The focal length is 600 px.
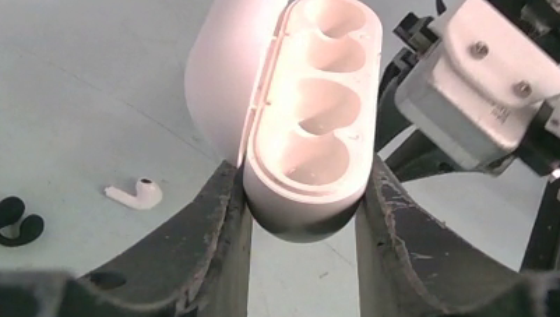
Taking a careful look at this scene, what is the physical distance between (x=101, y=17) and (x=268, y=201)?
1.184 feet

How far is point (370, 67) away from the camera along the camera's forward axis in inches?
5.13

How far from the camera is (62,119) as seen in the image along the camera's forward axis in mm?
374

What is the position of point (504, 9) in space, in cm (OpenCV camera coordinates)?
(10.2, -6.7, 25.9)

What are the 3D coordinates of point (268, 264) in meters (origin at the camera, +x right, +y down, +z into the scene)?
(-0.006, 0.062, 0.364)

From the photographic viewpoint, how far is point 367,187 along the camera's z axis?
121 millimetres

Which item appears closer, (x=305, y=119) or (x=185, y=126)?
(x=305, y=119)

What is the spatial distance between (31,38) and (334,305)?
259 millimetres

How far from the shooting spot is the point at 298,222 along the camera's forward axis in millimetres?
112

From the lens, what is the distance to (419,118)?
215 millimetres

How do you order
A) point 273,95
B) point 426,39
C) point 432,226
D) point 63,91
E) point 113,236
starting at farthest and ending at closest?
point 63,91 > point 113,236 > point 426,39 > point 273,95 > point 432,226

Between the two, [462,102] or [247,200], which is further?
[462,102]

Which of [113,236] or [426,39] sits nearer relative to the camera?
[426,39]

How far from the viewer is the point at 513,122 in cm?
19.6

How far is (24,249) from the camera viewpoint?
32.3 cm

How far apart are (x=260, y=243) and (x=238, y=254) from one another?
260 millimetres

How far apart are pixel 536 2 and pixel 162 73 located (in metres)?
0.257

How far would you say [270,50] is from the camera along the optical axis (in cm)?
12.9

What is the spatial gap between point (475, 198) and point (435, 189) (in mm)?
34

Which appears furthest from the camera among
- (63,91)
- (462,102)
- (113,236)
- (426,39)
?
(63,91)

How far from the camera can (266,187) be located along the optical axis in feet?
0.357

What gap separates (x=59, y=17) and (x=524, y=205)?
37.2cm

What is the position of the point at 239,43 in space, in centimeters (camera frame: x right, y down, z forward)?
(-0.7, -2.2, 11.2)
